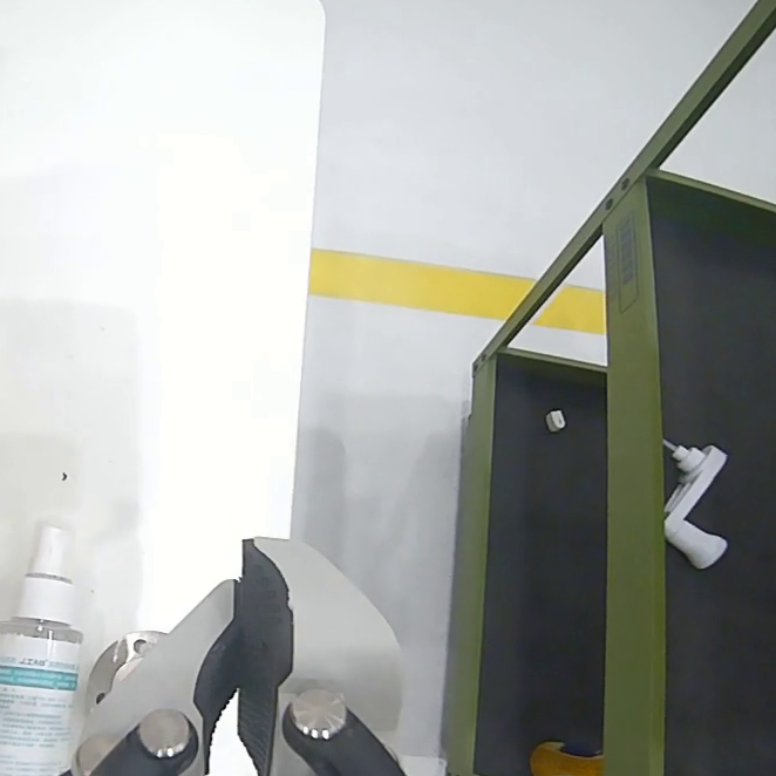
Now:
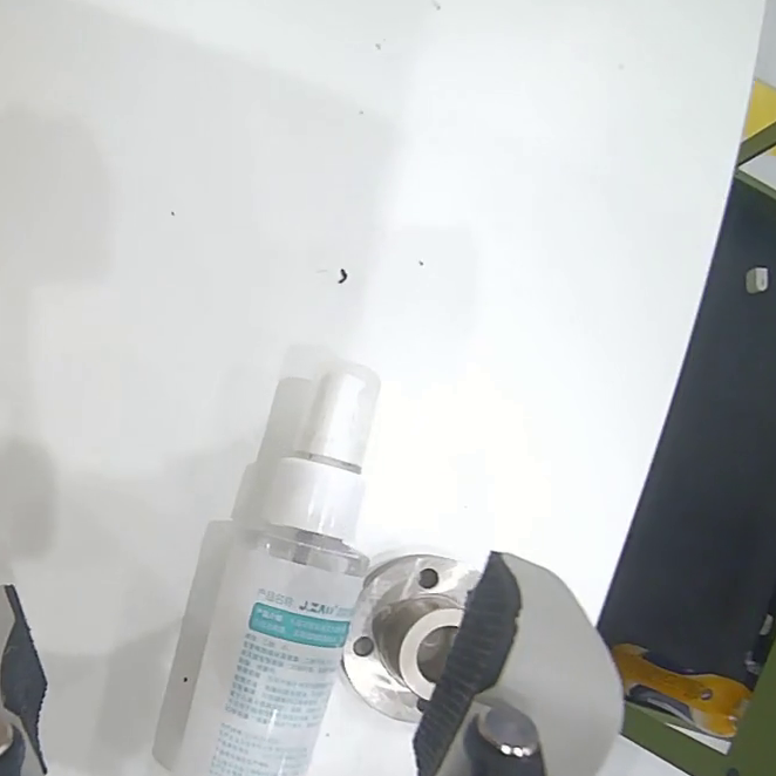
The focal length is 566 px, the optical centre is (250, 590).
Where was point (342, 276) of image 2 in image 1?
[64, 476]
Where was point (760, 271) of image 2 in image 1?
[555, 413]
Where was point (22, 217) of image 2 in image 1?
out of view
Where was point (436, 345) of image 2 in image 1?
[129, 502]
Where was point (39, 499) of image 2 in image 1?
out of view
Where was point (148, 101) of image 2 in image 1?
out of view
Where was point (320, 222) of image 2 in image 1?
[49, 448]
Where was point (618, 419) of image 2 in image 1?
[258, 524]
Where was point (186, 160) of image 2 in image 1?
out of view
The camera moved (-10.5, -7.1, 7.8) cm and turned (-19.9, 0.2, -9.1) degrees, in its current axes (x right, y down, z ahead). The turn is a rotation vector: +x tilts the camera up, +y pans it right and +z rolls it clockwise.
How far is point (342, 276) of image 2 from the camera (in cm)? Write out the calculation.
In image 1: (64, 476)
Lens distortion: too large to triangulate
Depth by eye ≈ 16.9 cm
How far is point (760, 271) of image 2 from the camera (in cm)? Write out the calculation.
In image 1: (555, 413)
Lens distortion: too large to triangulate
Depth by eye ≈ 64.3 cm
